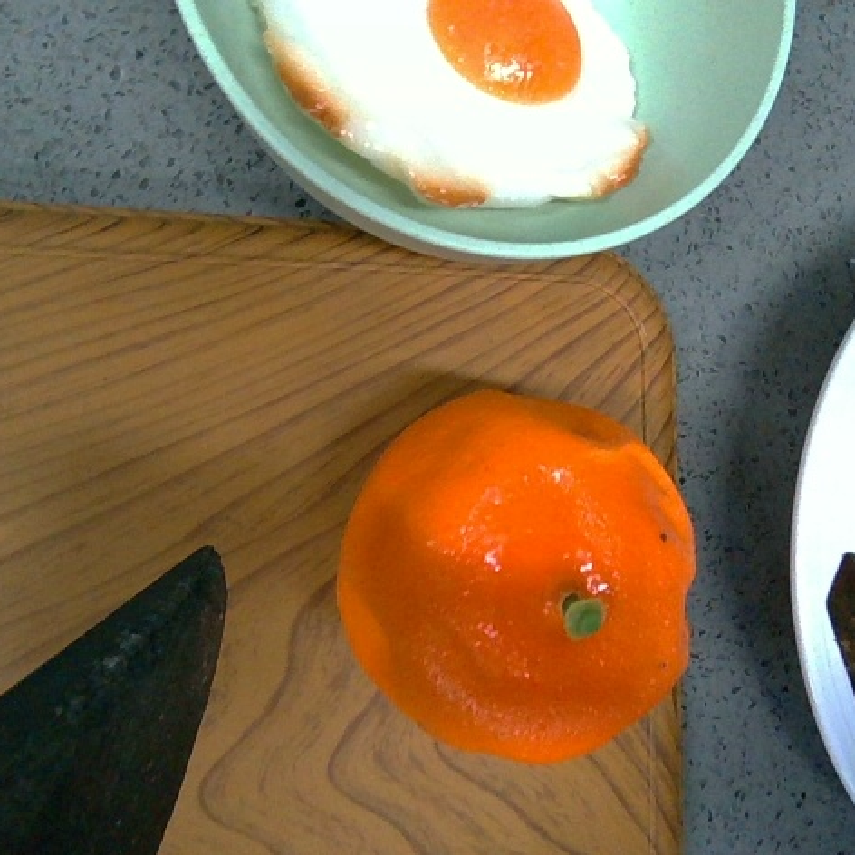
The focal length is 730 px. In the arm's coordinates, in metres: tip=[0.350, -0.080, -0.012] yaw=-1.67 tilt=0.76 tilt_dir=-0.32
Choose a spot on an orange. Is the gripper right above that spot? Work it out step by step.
Orange: at (513, 571)
Spot straight below the gripper: (485, 579)
Error right in the image ≈ 0.005 m
Error up in the image ≈ 0.001 m
Image right, in the arm's axes = (cos(yaw), sin(yaw)) = (cos(-1.67), sin(-1.67)) = (-0.099, -0.995)
Image up, in the arm's axes = (-sin(yaw), cos(yaw)) = (0.995, -0.099)
Move = error right * image right + error up * image up = 0.005 * (-0.099, -0.995) + 0.001 * (0.995, -0.099) = (0.001, -0.005) m
New position = tip + move = (0.350, -0.080) + (0.001, -0.005) = (0.351, -0.085) m
Length of the move = sqrt(0.001^2 + (-0.005)^2) = 0.005 m
Lined up (within 0.02 m)? 0.005 < 0.02, so yes
